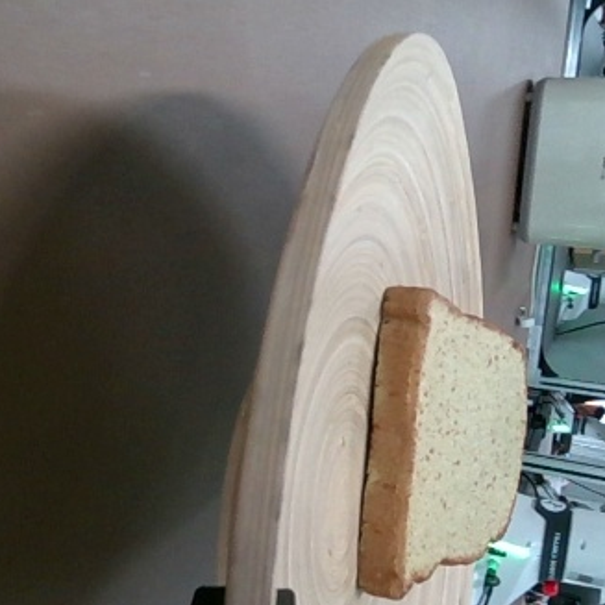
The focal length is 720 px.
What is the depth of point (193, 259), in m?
0.259
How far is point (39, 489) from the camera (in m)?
0.201
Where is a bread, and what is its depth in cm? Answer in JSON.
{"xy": [443, 433], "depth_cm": 23.6}
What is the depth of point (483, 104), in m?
0.756
